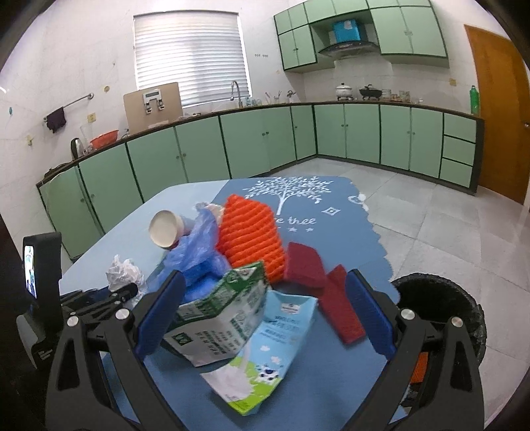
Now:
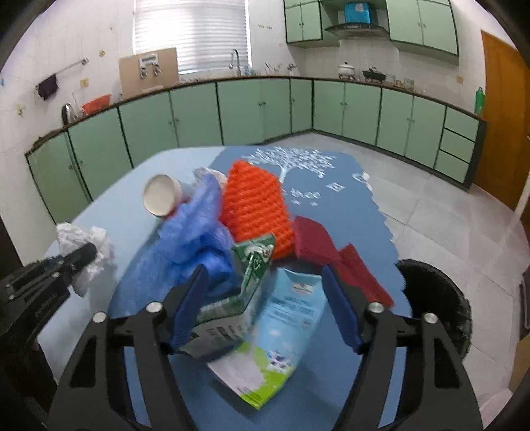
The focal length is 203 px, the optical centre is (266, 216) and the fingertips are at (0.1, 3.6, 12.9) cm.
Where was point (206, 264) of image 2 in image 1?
[204, 287]
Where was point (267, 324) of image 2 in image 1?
[259, 341]
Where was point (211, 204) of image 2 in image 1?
[208, 235]
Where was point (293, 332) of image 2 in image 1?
[281, 348]
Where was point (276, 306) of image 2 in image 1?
[267, 325]
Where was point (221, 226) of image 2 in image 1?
[218, 254]
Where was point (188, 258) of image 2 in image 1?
[190, 283]
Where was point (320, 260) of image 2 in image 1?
[307, 282]
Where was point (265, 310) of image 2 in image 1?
[258, 329]
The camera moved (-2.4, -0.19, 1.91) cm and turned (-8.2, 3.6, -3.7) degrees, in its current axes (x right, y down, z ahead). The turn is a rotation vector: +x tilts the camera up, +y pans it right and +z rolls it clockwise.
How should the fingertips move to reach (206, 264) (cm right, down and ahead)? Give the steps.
In image 1: (204, 287)
Lens distortion: too large to triangulate
Depth by eye ~ 16.7 cm
Right of the camera ~ -5.2 cm
Down from the camera ~ 4.1 cm
Offset = (right, down, depth) - fingertips = (-5.2, 4.1, 16.7) - (0.1, 3.6, 12.9) = (-5.3, 0.5, 3.8) cm
Is that point where the fingertips would close? no
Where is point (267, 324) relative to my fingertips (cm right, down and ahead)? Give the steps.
In image 1: (259, 341)
Lens distortion: too large to triangulate
Depth by eye ~ 14.7 cm
Right of the camera ~ 0.1 cm
Down from the camera ~ 8.7 cm
Offset = (right, down, depth) - fingertips = (0.1, 8.7, 14.7) - (0.1, 3.6, 12.9) = (0.0, 5.1, 1.8) cm
Is that point where the fingertips would close? no
